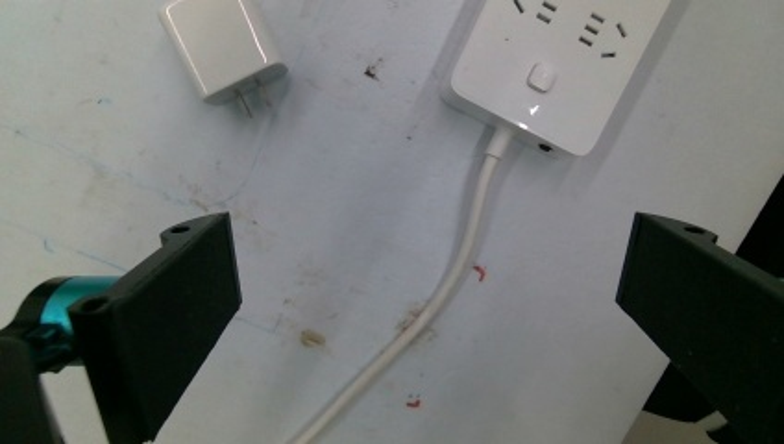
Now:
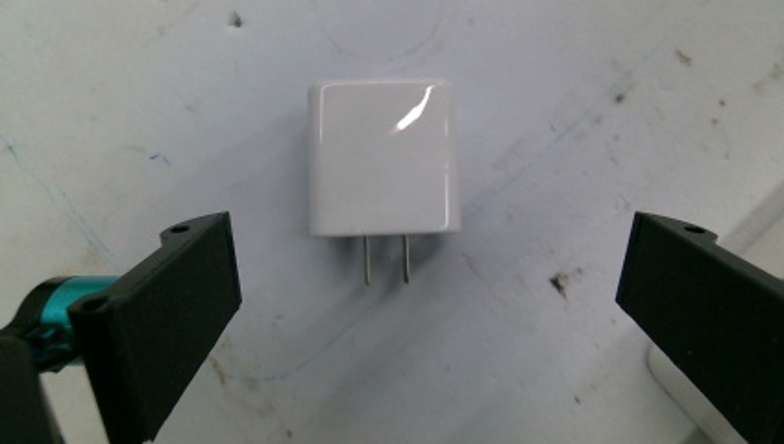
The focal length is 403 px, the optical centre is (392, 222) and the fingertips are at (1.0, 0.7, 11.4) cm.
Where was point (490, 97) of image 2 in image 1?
out of view
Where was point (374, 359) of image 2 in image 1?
[282, 163]
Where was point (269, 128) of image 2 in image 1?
[155, 53]
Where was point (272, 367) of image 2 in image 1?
[228, 191]
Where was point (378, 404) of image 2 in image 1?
[295, 186]
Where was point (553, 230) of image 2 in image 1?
[354, 41]
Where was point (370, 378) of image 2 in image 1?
[285, 174]
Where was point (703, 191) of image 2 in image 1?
out of view
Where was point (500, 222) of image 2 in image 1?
[319, 50]
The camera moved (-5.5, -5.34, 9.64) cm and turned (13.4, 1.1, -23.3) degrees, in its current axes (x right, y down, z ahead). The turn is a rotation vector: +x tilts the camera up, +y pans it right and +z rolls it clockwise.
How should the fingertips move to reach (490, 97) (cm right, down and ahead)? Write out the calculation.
Same point in image 1: out of view, so can't triangulate
Depth by eye ~ 15.3 cm
Right of the camera = (x - centre x) * depth / focal length = (490 - 392) * 15.3 / 403 = 3.7 cm
Down from the camera = (y - centre y) * depth / focal length = (97 - 222) * 15.3 / 403 = -4.7 cm
Offset = (right, down, depth) - fingertips = (3.7, -4.7, 15.3) - (1.0, 0.7, 11.4) = (2.7, -5.4, 3.9) cm
Is that point where the fingertips would close? no
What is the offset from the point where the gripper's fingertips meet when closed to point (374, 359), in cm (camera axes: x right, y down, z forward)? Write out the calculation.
Same point in image 1: (282, 163)
Lens distortion: small
Without the rotation = (282, 163) rotated by (-13.4, -1.1, 23.3) degrees = (289, 215)
Disparity in y = 215 - 359 = -144 px
Pixels from centre = 215 - 222 = -7 px
Depth = (focal length * move down - pixels from centre * move ahead) / disparity = (403 * (-5.34) - (-7) * 9.64) / (-144) = (-2152.02 - (-67.48)) / (-144) = -2084.54 / (-144) = 14.5 cm
Right of the camera = (x - centre x) * depth / focal length = (374 - 392) * 14.5 / 403 = -0.6 cm
Down from the camera = (y - centre y) * depth / focal length = (359 - 222) * 14.5 / 403 = 4.9 cm
Offset = (right, down, depth) - fingertips = (-0.6, 4.9, 14.5) - (1.0, 0.7, 11.4) = (-1.6, 4.2, 3.1) cm
Is that point where the fingertips would close? no
